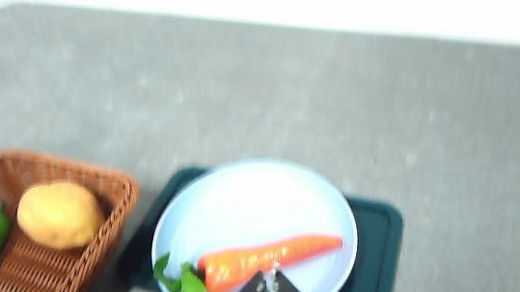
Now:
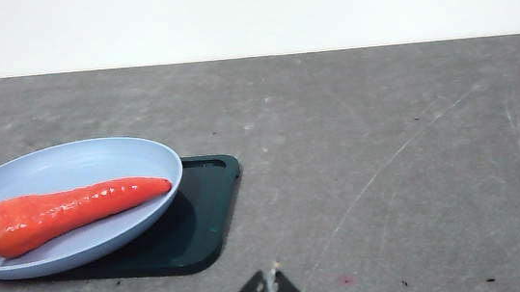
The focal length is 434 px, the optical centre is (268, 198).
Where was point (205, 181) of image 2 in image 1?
[370, 237]
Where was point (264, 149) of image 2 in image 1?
[426, 199]
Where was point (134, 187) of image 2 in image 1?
[314, 246]
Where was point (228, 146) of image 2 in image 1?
[390, 184]
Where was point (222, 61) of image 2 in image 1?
[383, 36]
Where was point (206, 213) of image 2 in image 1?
[372, 279]
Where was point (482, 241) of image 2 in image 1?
out of view
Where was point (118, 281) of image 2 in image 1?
out of view
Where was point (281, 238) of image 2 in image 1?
out of view
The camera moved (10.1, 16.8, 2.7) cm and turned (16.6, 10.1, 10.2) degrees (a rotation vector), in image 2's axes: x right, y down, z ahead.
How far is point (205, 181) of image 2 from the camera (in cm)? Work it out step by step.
Same point in image 1: (370, 237)
Lens distortion: small
With the camera's turn undone = (370, 237) rotated by (-16.6, -10.1, -10.2) degrees = (313, 354)
Disparity in y = 354 − 181 = 173 px
Pixels from centre = 354 − 198 = 156 px
Depth = (focal length × move down − pixels from centre × move ahead) ÷ disparity = (434 × 16.8 − 156 × 2.7) ÷ 173 = (7291.2 − 421.2) ÷ 173 = 6870 ÷ 173 = 39.7 cm
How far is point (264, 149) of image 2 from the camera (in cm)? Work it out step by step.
Same point in image 1: (426, 199)
Lens distortion: small
With the camera's turn undone = (426, 199) rotated by (-16.6, -10.1, -10.2) degrees = (356, 303)
Disparity in y = 303 − 149 = 154 px
Pixels from centre = 303 − 198 = 105 px
Depth = (focal length × move down − pixels from centre × move ahead) ÷ disparity = (434 × 16.8 − 105 × 2.7) ÷ 154 = (7291.2 − 283.5) ÷ 154 = 7007.7 ÷ 154 = 45.5 cm
